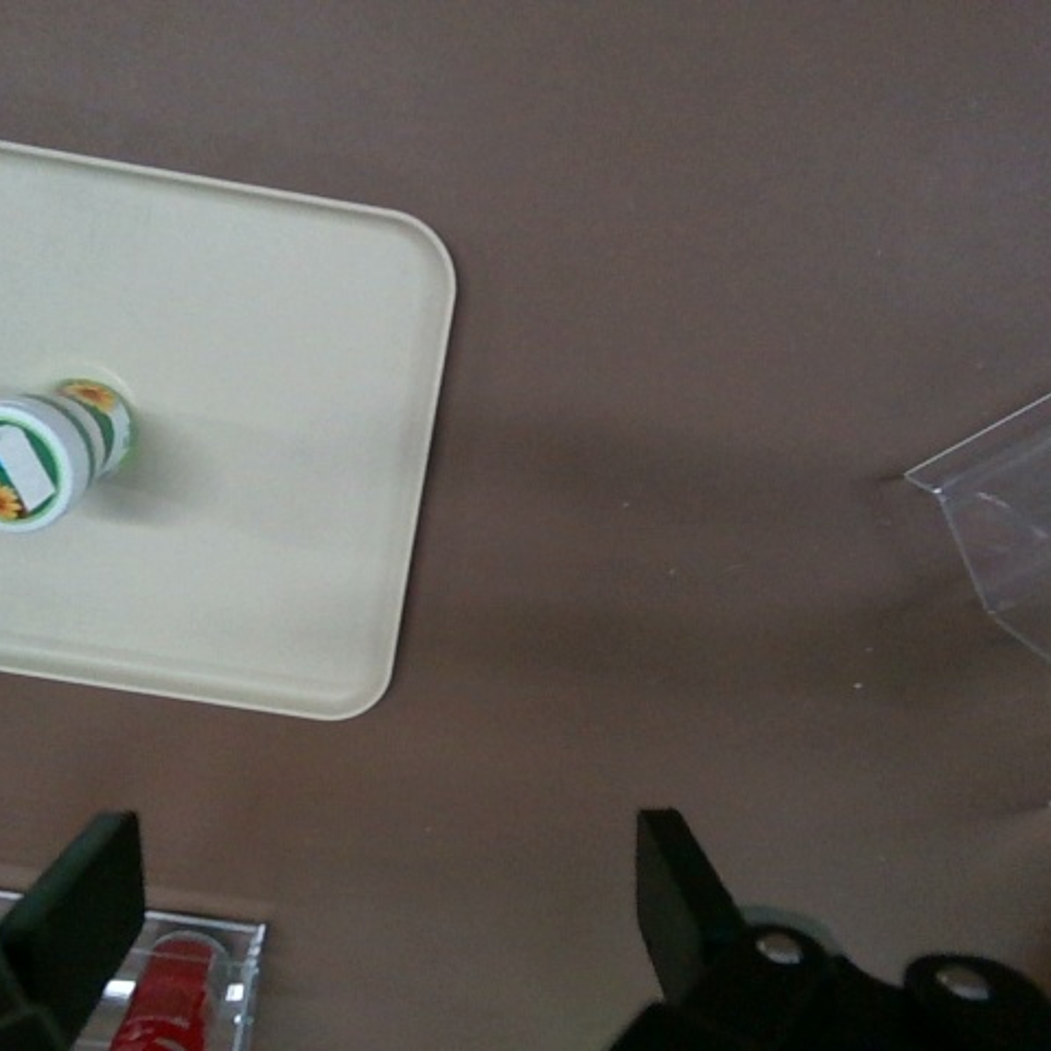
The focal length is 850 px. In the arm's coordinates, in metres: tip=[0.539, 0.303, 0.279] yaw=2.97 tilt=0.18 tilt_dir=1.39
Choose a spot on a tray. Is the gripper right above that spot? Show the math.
Tray: pixel (283, 287)
Spot straight below the gripper: (428, 461)
Error right in the image ≈ -0.067 m
Error up in the image ≈ 0.087 m
Image right, in the arm's axes = (cos(yaw), sin(yaw)) = (cos(2.97), sin(2.97)) = (-0.985, 0.171)
Image up, in the arm's axes = (-sin(yaw), cos(yaw)) = (-0.171, -0.985)
Move = error right * image right + error up * image up = -0.067 * (-0.985, 0.171) + 0.087 * (-0.171, -0.985) = (0.051, -0.097) m
Target = tip + move = (0.539, 0.303) + (0.051, -0.097) = (0.590, 0.206) m
Distance to move = sqrt(0.051^2 + (-0.097)^2) = 0.110 m
Lined up (within 0.02 m)? 0.110 >= 0.02, so no
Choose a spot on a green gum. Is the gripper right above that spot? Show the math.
Green gum: pixel (29, 454)
Spot straight below the gripper: (428, 461)
Error right in the image ≈ -0.160 m
Error up in the image ≈ 0.026 m
Image right, in the arm's axes = (cos(yaw), sin(yaw)) = (cos(2.97), sin(2.97)) = (-0.985, 0.171)
Image up, in the arm's axes = (-sin(yaw), cos(yaw)) = (-0.171, -0.985)
Move = error right * image right + error up * image up = -0.160 * (-0.985, 0.171) + 0.026 * (-0.171, -0.985) = (0.153, -0.053) m
Target = tip + move = (0.539, 0.303) + (0.153, -0.053) = (0.692, 0.250) m
Distance to move = sqrt(0.153^2 + (-0.053)^2) = 0.162 m
Lined up (within 0.02 m)? 0.162 >= 0.02, so no
